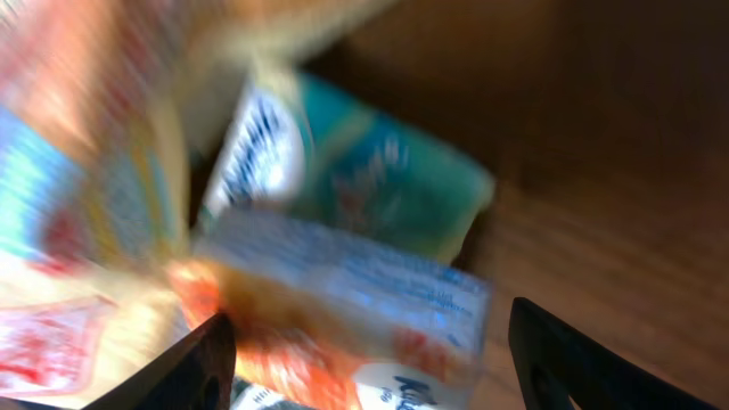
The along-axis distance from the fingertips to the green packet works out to 0.9 in.
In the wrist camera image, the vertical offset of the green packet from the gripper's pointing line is 1.6 in up.
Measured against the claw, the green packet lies left.
